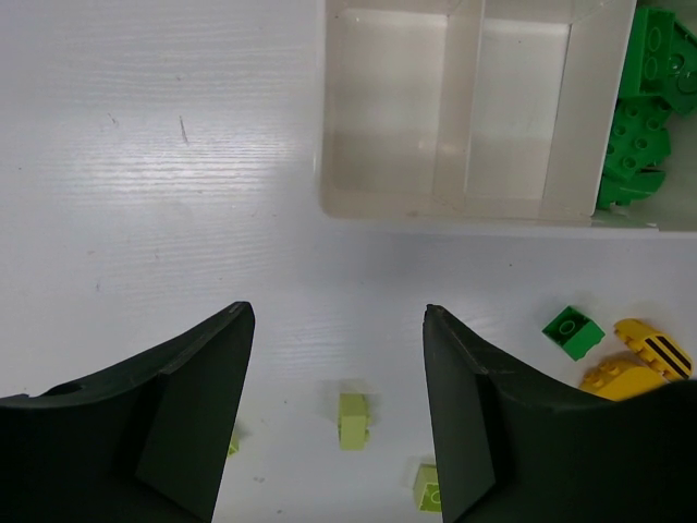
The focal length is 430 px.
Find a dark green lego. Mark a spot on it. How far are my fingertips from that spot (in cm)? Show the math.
Where the fingertips would meet: pixel (331, 313), depth ≈ 14.9 cm
Dark green lego: pixel (572, 329), depth ≈ 33.8 cm
Forward = object depth - fingertip depth = 33.8 - 14.9 = 18.9 cm
Right of the fingertips ≈ 18.4 cm
Down from the fingertips ≈ 3.4 cm
Straight-line distance = √(forward² + right² + down²) = √(18.9² + 18.4² + 3.4²) = 26.6 cm
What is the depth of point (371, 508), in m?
0.394
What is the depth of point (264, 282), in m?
0.326
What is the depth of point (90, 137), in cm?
28.8
